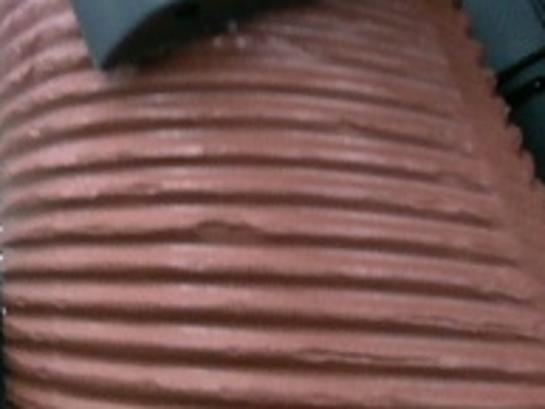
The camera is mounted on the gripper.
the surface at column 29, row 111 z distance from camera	7.4cm
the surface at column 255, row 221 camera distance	6.2cm
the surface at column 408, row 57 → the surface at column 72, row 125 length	3.6cm
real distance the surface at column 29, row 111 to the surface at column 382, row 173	4.3cm
